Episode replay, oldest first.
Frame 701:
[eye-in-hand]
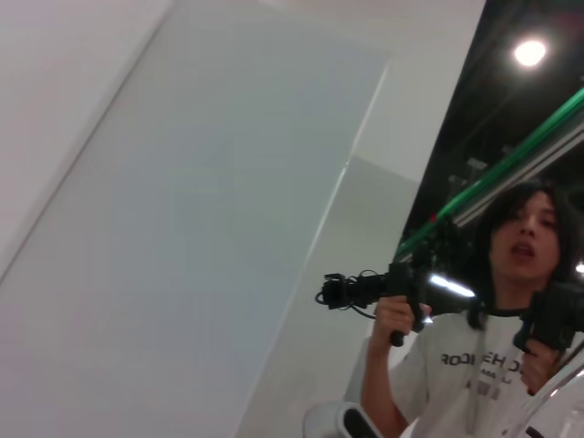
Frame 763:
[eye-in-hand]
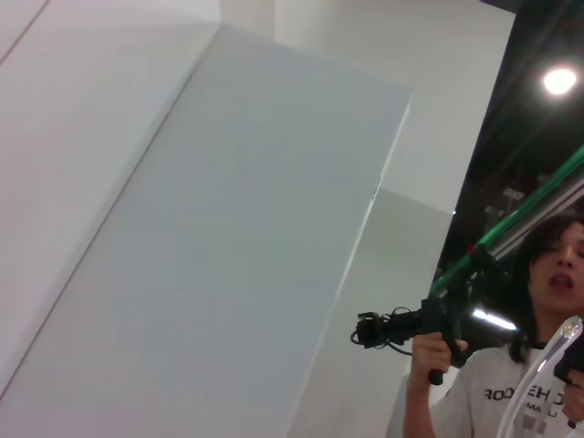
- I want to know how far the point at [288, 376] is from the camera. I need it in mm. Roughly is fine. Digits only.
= 795
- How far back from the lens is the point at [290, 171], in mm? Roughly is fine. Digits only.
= 897
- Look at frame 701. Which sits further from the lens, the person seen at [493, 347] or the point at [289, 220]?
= person seen at [493, 347]
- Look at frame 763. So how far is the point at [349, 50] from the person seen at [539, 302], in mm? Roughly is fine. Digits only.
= 1350
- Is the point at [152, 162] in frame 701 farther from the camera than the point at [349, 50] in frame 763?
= No
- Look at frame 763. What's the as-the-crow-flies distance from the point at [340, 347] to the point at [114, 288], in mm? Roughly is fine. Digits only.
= 1175
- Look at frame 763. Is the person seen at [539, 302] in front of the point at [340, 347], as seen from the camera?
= Yes
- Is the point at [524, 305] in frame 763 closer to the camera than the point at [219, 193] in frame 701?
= No
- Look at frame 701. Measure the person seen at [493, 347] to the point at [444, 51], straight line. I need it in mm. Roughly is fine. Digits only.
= 1430
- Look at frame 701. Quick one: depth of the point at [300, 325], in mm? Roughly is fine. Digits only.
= 1843
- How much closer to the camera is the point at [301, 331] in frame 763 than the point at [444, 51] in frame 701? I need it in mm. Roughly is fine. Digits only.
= 1304
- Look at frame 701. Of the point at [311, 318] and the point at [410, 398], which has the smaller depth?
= point at [410, 398]
